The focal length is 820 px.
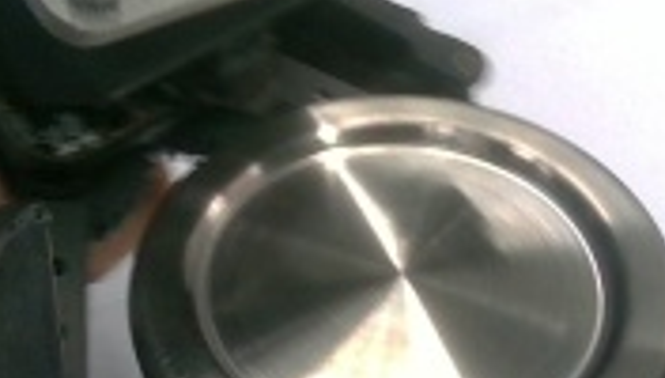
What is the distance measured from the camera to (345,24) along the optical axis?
15.6 centimetres

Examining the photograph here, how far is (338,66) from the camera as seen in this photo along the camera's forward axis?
16.2 centimetres

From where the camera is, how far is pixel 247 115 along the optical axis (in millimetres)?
142

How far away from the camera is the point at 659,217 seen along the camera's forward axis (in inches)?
13.14

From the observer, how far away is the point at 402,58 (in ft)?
0.528

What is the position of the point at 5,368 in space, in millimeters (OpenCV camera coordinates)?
(-30, 17, 76)

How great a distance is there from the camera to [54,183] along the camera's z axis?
0.133 metres

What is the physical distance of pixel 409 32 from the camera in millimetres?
160

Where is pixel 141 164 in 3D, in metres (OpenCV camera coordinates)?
(-0.032, -0.004, 0.138)

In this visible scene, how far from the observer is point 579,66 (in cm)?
40.6

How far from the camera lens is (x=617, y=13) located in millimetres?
436

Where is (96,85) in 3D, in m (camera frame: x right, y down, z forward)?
(-0.033, -0.014, 0.114)
